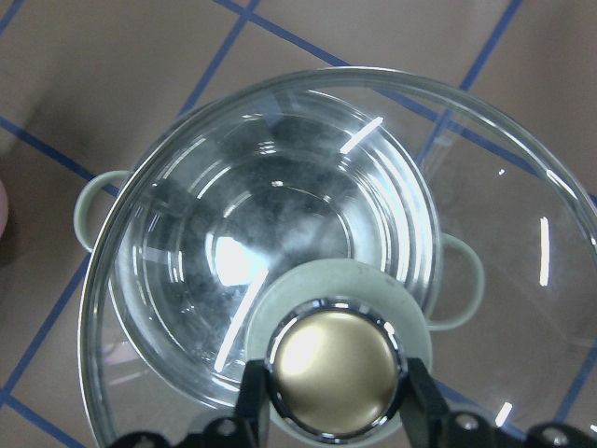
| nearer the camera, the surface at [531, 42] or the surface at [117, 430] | the surface at [117, 430] |
